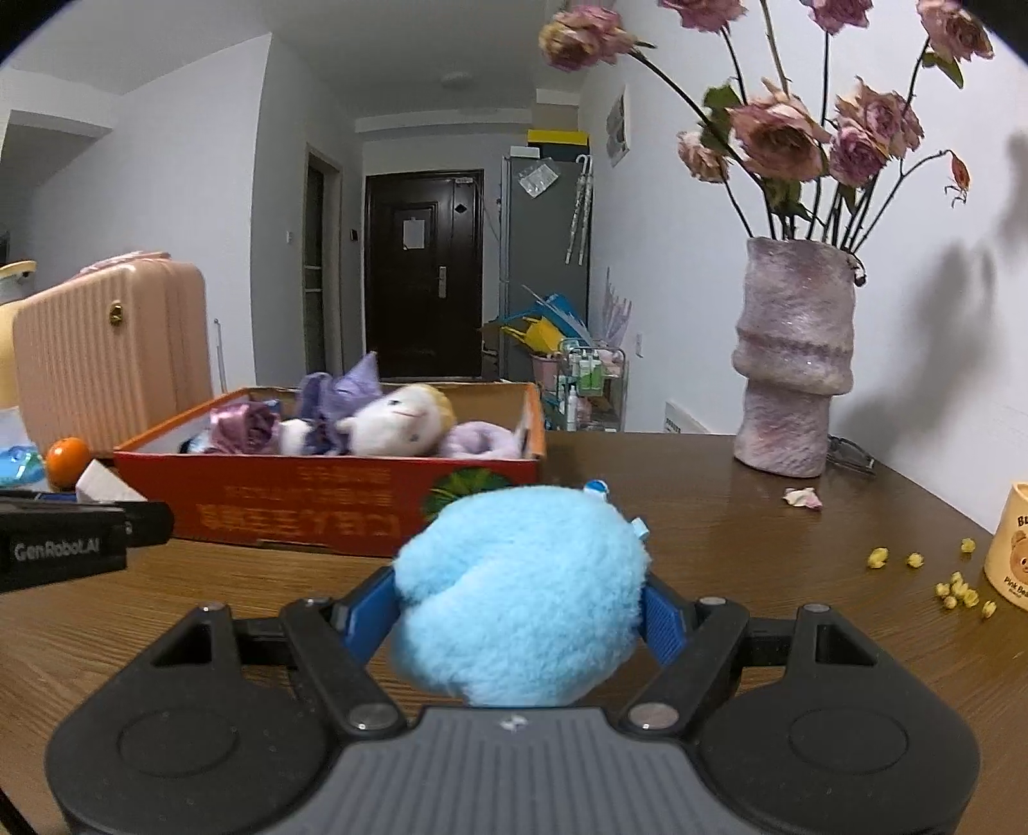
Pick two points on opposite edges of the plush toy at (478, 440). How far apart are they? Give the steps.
Real span ≈ 5.6 cm
Edge pixels: (442, 440), (516, 440)
Span in the image = 516 − 442 = 74 px
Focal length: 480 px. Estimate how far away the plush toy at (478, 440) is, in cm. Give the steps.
Distance from the camera = focal length × real span ÷ span in the image = 480 × 5.6 ÷ 74 = 36.3 cm
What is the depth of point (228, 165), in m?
2.017
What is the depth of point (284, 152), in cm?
237.8
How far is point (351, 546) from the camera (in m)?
0.293
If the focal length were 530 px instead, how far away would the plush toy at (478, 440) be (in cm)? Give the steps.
Distance from the camera = focal length × real span ÷ span in the image = 530 × 5.6 ÷ 74 = 40.1 cm
